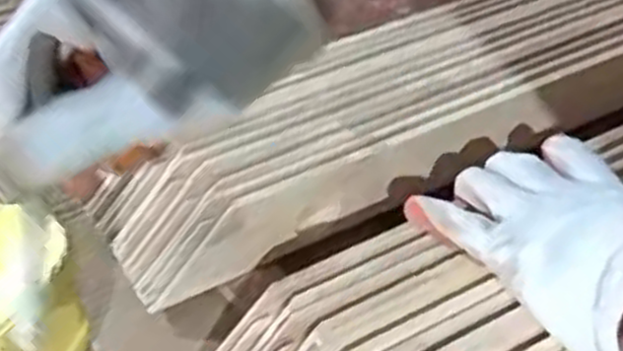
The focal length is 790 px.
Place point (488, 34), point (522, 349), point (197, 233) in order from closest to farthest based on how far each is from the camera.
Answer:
point (522, 349) < point (197, 233) < point (488, 34)

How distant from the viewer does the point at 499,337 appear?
1.322 ft

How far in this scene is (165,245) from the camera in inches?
18.43

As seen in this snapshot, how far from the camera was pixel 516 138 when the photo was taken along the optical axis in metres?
0.60

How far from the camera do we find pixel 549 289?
15.94 inches

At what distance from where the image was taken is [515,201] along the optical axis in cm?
44.1

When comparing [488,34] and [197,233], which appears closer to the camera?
[197,233]

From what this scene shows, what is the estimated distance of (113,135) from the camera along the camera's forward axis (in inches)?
10.26

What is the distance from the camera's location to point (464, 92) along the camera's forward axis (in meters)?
0.56

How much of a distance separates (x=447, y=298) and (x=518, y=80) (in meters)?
0.22

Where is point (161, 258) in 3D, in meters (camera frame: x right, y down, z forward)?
(-0.089, 0.050, 0.466)

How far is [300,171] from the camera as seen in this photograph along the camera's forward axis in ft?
1.59

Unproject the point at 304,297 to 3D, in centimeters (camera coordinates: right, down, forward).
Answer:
(-0.5, 6.1, 41.2)

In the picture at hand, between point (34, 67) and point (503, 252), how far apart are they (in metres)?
0.26

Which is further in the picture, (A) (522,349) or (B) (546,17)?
(B) (546,17)

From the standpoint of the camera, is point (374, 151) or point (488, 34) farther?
point (488, 34)

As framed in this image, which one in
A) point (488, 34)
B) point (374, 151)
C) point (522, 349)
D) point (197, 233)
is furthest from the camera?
point (488, 34)

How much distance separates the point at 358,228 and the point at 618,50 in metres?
0.25

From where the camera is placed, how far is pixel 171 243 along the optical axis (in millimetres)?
466

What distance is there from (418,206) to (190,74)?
0.738ft

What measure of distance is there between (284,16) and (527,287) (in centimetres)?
19.9

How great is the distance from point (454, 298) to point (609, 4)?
373mm

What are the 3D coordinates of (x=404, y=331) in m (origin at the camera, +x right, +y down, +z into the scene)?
(0.042, 0.074, 0.402)
